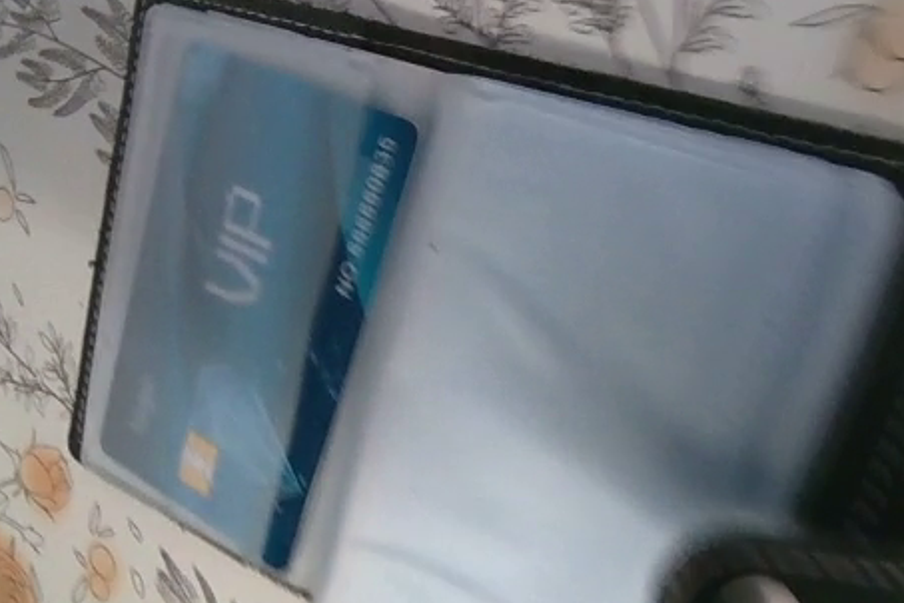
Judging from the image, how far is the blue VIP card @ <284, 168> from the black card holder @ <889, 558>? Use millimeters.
110 mm
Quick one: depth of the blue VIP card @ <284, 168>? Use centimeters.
14.8 cm
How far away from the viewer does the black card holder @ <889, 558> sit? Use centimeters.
9.5 cm
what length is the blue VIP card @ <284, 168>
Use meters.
0.085 m
